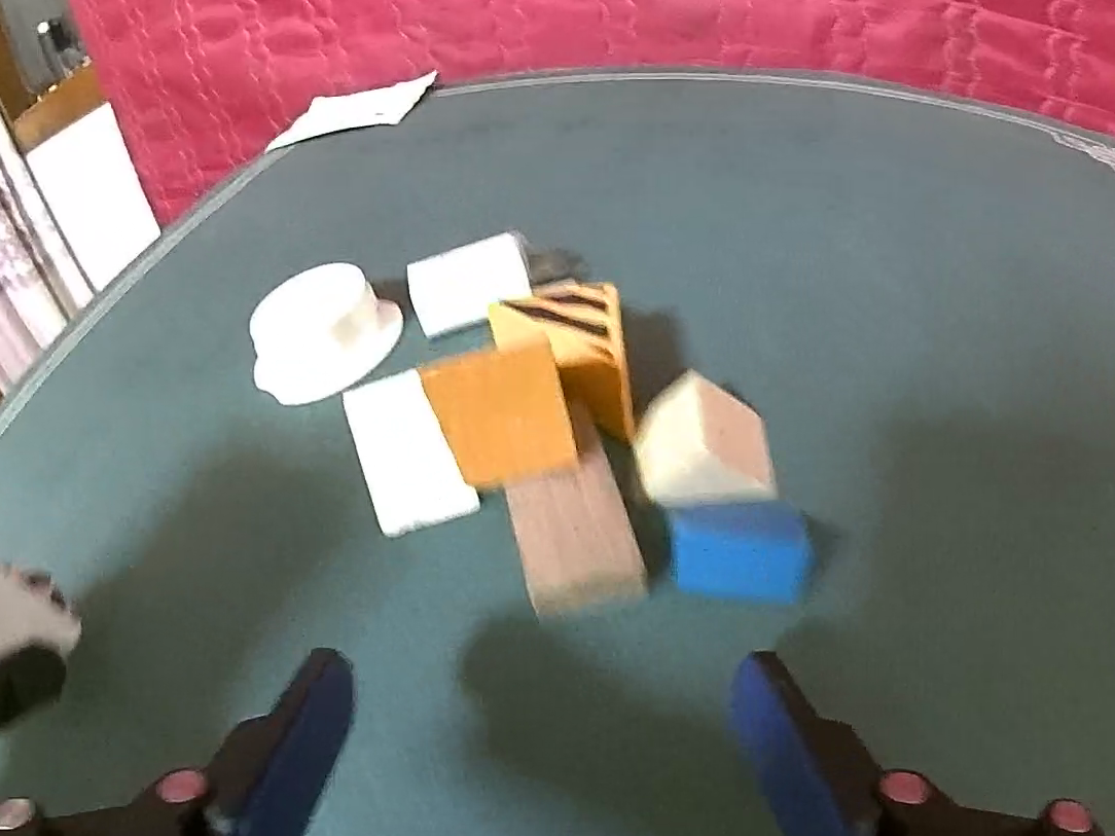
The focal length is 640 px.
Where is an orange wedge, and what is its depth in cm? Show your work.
Location: (502, 414)
Edges: (443, 431), (566, 398)
Apparent size = √((566 − 443)² + (431 − 398)²) = 127 px
Real size ≈ 3.0 cm
Depth = focal length × real size / apparent size = 640 × 3.0 / 127 = 15.1 cm
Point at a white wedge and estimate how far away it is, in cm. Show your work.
Location: (405, 450)
Edges: (384, 378), (434, 526)
Apparent size = √((434 − 384)² + (526 − 378)²) = 156 px
Real size ≈ 4.4 cm
Depth = focal length × real size / apparent size = 640 × 4.4 / 156 = 18.1 cm
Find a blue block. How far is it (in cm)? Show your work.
Location: (733, 553)
Edges: (741, 501), (746, 601)
Apparent size = √((746 − 741)² + (601 − 501)²) = 100 px
Real size ≈ 2.3 cm
Depth = focal length × real size / apparent size = 640 × 2.3 / 100 = 14.7 cm
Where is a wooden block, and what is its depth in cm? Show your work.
Location: (575, 534)
Edges: (511, 522), (619, 495)
Apparent size = √((619 − 511)² + (522 − 495)²) = 111 px
Real size ≈ 2.7 cm
Depth = focal length × real size / apparent size = 640 × 2.7 / 111 = 15.6 cm
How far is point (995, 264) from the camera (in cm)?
20.7
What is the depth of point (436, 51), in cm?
49.6
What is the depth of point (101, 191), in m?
1.243
